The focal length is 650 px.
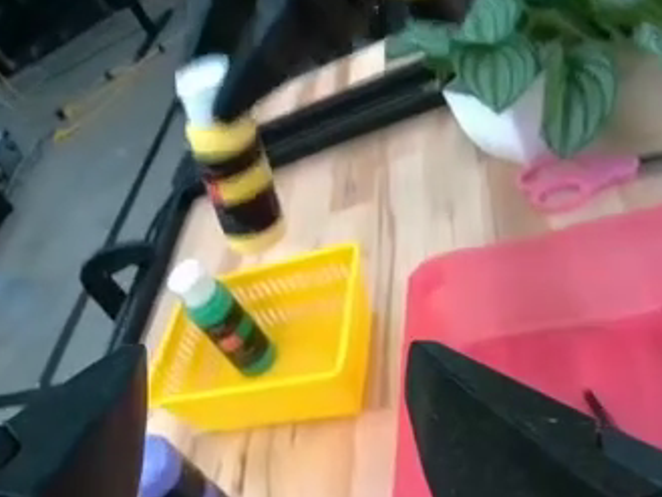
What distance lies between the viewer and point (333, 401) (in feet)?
1.33

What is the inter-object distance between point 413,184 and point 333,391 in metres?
0.23

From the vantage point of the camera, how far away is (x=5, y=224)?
3.58m

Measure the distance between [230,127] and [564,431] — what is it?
24.9 cm

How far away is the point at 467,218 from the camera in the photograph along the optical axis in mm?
508

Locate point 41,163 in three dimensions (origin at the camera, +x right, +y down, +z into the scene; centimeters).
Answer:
(-187.9, -55.2, 399.8)

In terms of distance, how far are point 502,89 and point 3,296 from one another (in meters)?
3.01

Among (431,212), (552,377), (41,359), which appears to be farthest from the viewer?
(41,359)

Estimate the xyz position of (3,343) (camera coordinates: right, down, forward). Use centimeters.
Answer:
(-140.0, 40.4, 259.2)

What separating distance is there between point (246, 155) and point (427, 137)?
1.076 feet

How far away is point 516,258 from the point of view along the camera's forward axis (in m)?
0.38

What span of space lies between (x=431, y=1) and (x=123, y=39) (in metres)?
5.30

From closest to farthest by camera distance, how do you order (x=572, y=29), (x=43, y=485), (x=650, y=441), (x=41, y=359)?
(x=43, y=485) < (x=650, y=441) < (x=572, y=29) < (x=41, y=359)

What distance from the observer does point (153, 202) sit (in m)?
2.83

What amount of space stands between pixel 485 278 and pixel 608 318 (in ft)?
0.23

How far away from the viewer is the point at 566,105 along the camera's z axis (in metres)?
0.44

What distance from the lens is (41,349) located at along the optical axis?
2.40 metres

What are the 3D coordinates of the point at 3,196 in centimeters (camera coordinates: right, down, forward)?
(-193.6, -31.3, 360.1)

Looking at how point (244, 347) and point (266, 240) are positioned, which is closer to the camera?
point (266, 240)

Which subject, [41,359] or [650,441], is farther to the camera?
[41,359]

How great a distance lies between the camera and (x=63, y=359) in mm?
2282

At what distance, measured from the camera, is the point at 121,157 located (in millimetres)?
3409
